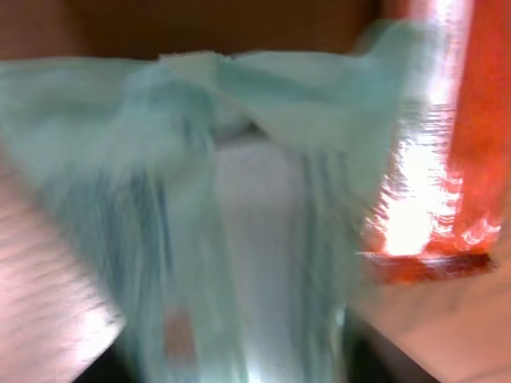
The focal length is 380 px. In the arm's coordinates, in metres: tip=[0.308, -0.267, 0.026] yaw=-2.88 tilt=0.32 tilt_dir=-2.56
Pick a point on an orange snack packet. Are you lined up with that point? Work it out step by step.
Orange snack packet: pixel (433, 224)
Going straight down, the gripper lands at: (204, 274)
Error right in the image ≈ 0.080 m
Error up in the image ≈ 0.015 m
Image right, in the arm's axes = (cos(yaw), sin(yaw)) = (cos(-2.88), sin(-2.88)) = (-0.966, -0.259)
Image up, in the arm's axes = (-sin(yaw), cos(yaw)) = (0.259, -0.966)
Move = error right * image right + error up * image up = 0.080 * (-0.966, -0.259) + 0.015 * (0.259, -0.966) = (-0.073, -0.035) m
Target = tip + move = (0.308, -0.267) + (-0.073, -0.035) = (0.235, -0.302) m
Length of the move = sqrt((-0.073)^2 + (-0.035)^2) = 0.081 m
Lined up (within 0.02 m)? 0.081 >= 0.02, so no
